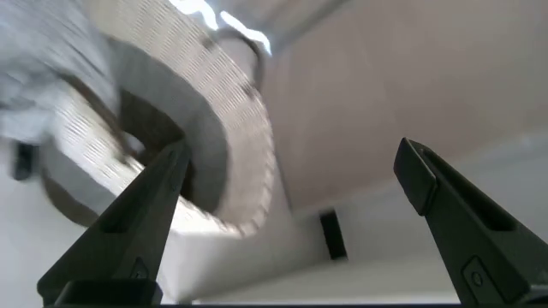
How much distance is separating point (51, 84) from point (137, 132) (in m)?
0.472

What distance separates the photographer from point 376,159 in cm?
102.3

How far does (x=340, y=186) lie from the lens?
109.2cm

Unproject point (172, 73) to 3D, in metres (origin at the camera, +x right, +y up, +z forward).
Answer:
(-0.233, 0.189, 0.652)

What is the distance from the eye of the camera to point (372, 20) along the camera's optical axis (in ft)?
3.625

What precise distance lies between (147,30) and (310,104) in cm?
77.7

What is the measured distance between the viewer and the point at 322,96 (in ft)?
3.916

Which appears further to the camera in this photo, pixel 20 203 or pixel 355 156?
pixel 355 156

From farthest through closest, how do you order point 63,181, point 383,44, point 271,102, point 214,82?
point 271,102 → point 383,44 → point 214,82 → point 63,181

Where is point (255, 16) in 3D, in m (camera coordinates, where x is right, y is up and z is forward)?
(-0.080, 0.702, 1.415)

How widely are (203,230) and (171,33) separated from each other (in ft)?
1.358

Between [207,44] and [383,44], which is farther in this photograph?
[383,44]

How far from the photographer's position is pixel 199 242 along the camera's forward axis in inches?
34.09

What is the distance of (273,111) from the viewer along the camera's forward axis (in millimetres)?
1331

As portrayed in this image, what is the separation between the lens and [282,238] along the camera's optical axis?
113.3 centimetres

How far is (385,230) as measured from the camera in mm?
1076

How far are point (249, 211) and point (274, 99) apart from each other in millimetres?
896

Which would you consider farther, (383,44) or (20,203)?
(383,44)

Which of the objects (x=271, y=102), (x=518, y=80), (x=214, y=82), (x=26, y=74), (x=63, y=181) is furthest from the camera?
(x=271, y=102)

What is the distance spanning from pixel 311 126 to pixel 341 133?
144mm

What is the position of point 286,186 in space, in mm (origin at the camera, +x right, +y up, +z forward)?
(69, -151, 1246)

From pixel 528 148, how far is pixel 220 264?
3.265 feet

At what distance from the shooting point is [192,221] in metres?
0.452
